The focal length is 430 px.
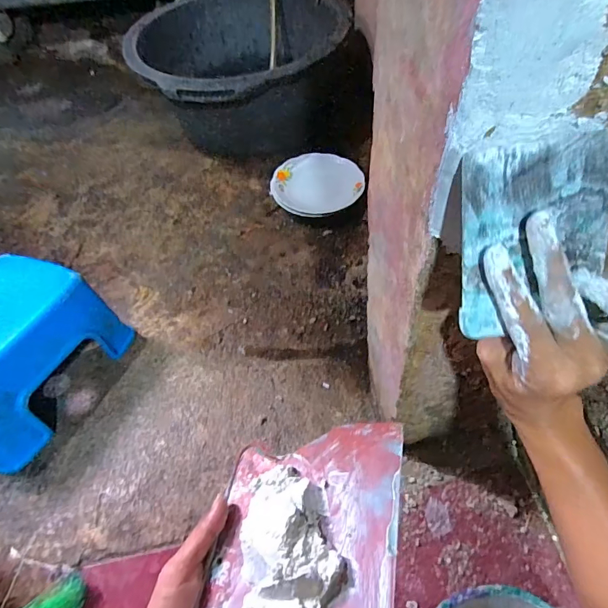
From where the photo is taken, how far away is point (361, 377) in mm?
700

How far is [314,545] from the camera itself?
0.946 ft

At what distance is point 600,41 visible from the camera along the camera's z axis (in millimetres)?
165

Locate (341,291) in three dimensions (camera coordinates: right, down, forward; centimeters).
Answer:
(7.7, -2.4, 84.6)

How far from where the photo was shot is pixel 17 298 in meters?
0.688

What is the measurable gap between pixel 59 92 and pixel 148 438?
1.212 m

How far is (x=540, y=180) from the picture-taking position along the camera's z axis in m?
0.208

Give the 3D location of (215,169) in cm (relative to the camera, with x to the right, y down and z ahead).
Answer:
(-22.1, -34.3, 113.9)

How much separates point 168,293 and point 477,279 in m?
0.741

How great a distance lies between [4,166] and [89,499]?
0.998 m

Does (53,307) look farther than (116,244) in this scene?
No

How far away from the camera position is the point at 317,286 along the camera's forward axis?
867 mm

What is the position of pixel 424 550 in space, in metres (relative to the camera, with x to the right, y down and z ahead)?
(0.157, 0.321, 0.542)

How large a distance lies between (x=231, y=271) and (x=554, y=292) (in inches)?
29.43

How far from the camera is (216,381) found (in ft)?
2.390

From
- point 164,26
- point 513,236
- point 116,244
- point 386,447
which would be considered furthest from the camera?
point 164,26

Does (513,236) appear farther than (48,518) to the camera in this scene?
No

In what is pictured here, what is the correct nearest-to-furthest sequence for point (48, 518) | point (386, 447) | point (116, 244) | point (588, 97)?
point (588, 97) < point (386, 447) < point (48, 518) < point (116, 244)

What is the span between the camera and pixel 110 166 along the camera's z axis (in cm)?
117.1

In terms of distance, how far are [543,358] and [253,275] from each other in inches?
28.13

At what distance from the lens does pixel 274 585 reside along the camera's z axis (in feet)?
0.886

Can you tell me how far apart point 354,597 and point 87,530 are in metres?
0.466

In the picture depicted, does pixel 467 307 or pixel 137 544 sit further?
pixel 137 544
